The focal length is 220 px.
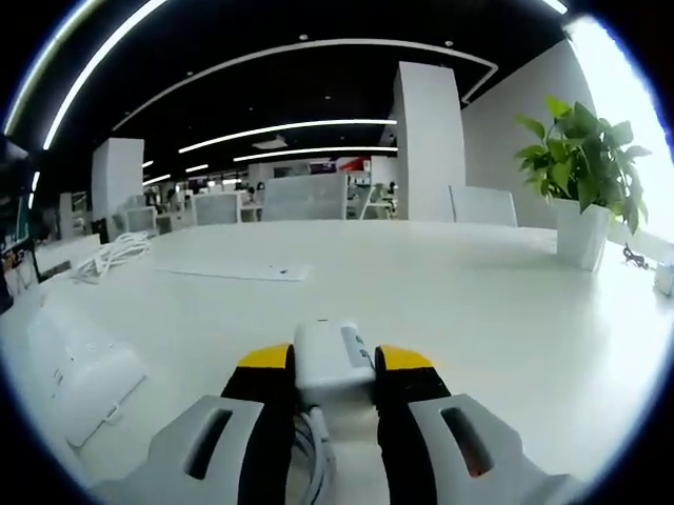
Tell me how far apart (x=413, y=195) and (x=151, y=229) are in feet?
11.075

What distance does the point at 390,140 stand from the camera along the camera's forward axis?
408.6 centimetres

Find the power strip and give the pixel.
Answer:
[79, 362]

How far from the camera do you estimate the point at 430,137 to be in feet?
6.925

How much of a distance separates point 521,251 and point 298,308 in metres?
0.500

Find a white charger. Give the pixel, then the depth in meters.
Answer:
(332, 354), 0.096 meters

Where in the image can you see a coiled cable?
(116,254)

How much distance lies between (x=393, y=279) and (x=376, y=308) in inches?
3.12

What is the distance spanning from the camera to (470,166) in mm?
2957

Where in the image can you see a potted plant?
[586,173]

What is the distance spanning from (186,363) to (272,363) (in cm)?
9.3

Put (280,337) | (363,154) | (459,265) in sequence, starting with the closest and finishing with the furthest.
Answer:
1. (280,337)
2. (459,265)
3. (363,154)

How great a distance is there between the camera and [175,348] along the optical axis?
13.3cm

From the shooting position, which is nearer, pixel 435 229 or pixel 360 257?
pixel 360 257

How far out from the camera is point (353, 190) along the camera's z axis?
2.196 meters

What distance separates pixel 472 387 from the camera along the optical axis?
100 millimetres

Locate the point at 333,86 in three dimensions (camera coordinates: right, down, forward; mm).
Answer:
(-40, -2524, 2736)

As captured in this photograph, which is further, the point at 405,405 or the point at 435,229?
the point at 435,229

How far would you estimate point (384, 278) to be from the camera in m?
0.283

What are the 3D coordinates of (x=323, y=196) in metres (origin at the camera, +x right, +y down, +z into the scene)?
(-0.059, -0.269, 1.059)

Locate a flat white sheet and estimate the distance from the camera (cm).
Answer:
(236, 270), 31.5 cm

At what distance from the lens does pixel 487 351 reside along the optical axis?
12.8 cm
